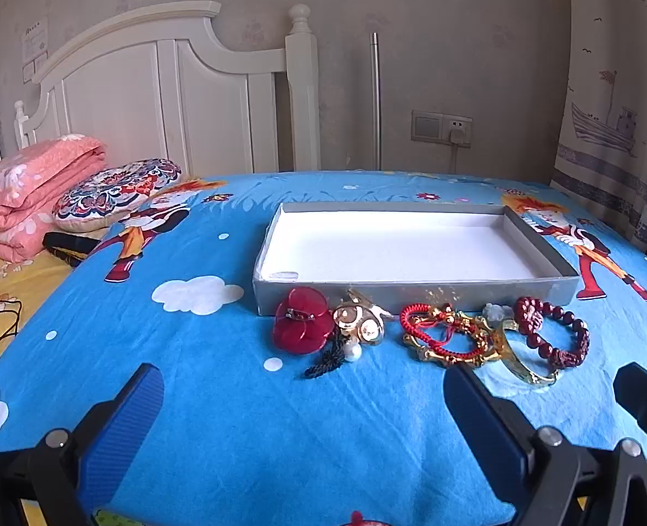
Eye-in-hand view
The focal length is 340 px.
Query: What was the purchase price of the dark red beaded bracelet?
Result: Cannot be determined from the photo.
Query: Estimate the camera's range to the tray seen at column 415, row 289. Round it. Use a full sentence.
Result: In camera coordinates, the tray seen at column 415, row 289 has a depth of 25 cm.
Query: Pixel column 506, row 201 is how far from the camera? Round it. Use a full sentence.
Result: From the lens, pixel column 506, row 201 is about 50 cm away.
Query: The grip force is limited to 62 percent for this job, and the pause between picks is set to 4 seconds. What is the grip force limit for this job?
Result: The grip force limit is 62 percent.
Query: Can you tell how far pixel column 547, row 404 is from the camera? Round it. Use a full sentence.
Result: By my estimate, pixel column 547, row 404 is 17 cm from the camera.
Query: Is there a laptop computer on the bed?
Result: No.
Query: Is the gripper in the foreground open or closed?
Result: Open.
